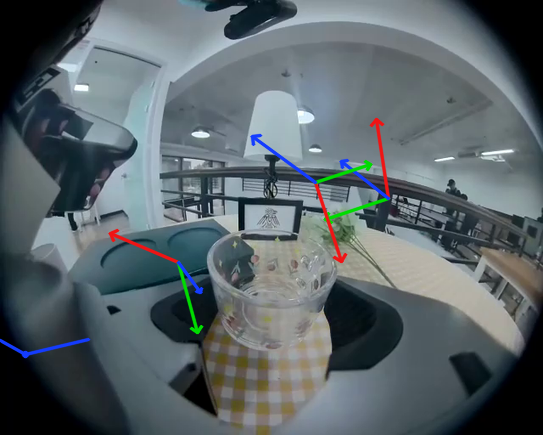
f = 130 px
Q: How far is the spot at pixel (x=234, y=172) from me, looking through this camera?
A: 840 millimetres
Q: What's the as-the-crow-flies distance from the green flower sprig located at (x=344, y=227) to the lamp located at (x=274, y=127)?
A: 287 millimetres
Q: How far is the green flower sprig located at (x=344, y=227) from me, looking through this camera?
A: 290 millimetres
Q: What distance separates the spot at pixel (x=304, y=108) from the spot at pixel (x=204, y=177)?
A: 2024 millimetres
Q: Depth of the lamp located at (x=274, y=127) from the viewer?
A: 257 millimetres
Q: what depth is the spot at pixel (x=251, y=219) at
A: 295 millimetres
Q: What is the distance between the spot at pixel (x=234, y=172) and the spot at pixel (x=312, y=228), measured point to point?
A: 731 millimetres
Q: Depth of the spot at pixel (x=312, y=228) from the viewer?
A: 293 millimetres
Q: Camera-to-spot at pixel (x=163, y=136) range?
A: 2742 millimetres
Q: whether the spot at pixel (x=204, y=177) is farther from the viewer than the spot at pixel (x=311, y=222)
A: yes
